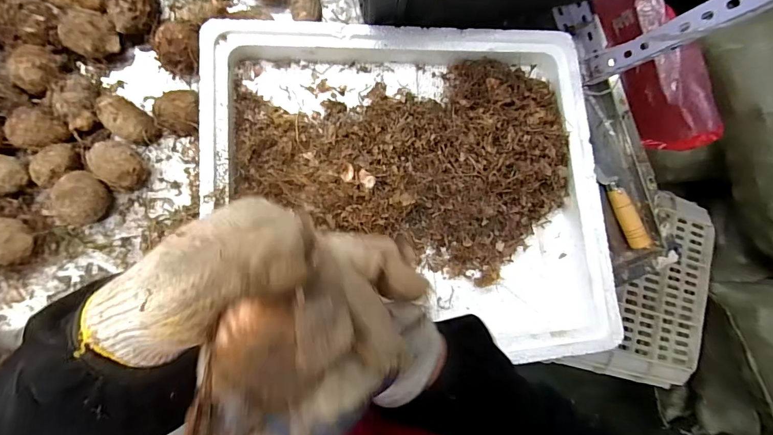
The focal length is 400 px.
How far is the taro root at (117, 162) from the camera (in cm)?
41.3
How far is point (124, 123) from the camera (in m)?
0.405
